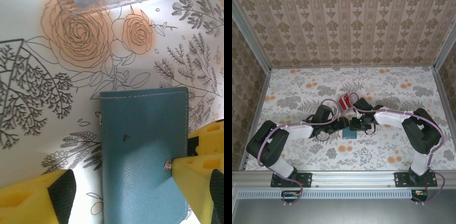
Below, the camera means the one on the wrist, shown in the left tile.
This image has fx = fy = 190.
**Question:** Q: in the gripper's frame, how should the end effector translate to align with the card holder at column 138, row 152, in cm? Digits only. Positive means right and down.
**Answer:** (-0.3, -0.2)

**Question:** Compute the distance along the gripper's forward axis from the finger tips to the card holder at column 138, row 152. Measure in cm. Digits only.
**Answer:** 1.7

